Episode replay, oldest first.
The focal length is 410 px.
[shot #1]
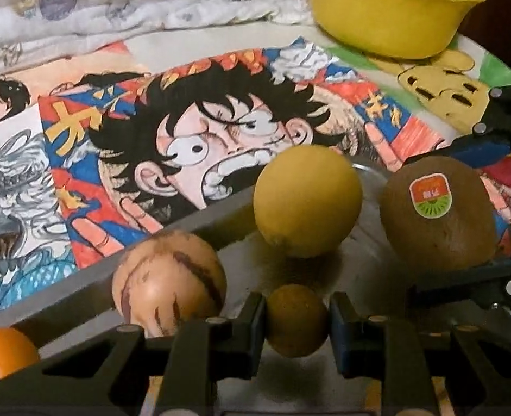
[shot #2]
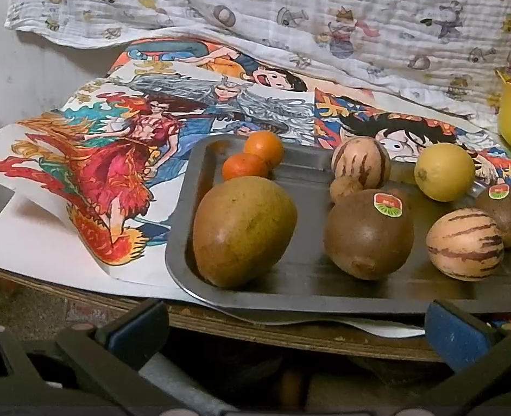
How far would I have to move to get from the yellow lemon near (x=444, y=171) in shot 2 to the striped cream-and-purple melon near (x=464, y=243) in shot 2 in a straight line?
11.8 cm
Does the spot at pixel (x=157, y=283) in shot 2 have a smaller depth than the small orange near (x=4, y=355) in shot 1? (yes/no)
no
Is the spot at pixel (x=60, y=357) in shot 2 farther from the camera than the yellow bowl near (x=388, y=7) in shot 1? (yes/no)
no
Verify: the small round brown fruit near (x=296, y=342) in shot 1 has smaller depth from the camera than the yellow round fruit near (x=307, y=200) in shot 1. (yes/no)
yes
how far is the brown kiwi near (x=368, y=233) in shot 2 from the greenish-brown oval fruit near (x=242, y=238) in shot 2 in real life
7.4 cm
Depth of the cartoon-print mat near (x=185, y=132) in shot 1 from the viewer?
28.1 cm
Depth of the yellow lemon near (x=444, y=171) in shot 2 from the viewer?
32.9 cm
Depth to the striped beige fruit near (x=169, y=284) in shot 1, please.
15.4 cm
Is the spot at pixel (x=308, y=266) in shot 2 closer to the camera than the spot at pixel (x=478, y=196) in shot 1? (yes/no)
no
